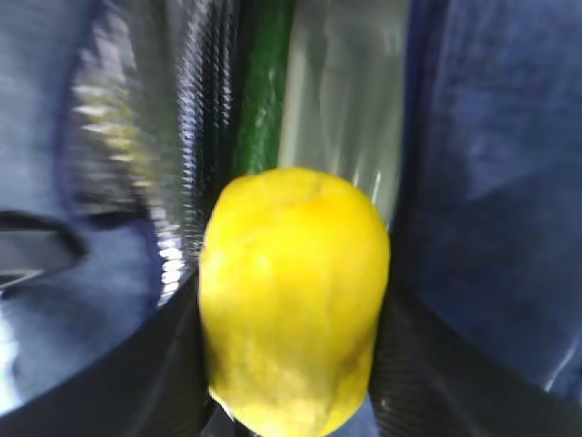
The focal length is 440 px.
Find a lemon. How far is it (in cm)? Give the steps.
Location: (294, 259)
Edge pixels: (199, 287), (377, 319)
Span in the image = √((377 − 199)² + (319 − 287)²) = 181 px
Physical span ≈ 3.8 cm
Depth = focal length × physical span / span in the image = 440 × 3.8 / 181 = 9.2 cm
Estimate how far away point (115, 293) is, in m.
0.163
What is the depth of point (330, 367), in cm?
9.0
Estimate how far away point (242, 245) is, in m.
0.086
